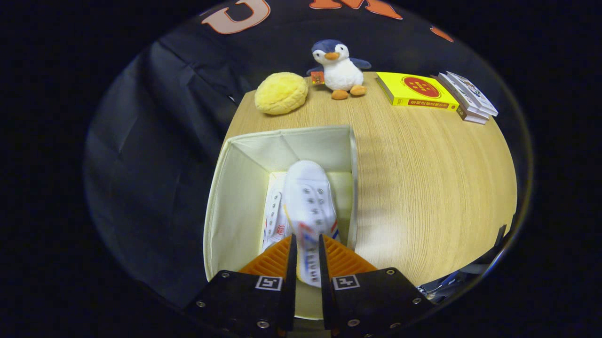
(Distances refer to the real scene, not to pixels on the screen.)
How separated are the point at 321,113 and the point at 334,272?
1.388ft

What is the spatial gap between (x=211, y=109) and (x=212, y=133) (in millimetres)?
164

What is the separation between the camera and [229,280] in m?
0.060

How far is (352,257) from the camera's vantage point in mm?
98

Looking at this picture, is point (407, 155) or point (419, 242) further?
point (407, 155)

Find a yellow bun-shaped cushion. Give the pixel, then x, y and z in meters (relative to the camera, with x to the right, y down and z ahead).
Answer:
[281, 93], at (-0.066, -0.245, 0.346)

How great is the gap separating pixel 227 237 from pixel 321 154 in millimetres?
221

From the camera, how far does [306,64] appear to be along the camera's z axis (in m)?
0.535

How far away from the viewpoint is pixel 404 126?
0.320m

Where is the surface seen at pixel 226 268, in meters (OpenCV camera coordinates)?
(-0.136, 0.184, 0.191)

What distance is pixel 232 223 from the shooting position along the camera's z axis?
8.94 inches

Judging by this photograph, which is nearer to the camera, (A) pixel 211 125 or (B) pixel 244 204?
(B) pixel 244 204

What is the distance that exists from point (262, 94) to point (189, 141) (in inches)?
23.54

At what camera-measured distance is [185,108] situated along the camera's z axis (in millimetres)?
544

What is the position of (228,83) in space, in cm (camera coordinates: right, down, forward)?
(-43.4, -58.6, 63.6)

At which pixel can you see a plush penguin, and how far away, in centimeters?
[339, 69], 31.8 centimeters

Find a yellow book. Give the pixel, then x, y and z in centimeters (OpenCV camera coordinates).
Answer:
(416, 90), at (33.4, -29.6, 30.7)

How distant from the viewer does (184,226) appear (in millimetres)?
548

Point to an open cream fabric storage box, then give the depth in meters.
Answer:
[235, 202], 0.235 meters

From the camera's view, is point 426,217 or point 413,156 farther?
point 413,156

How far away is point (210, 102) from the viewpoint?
647 mm
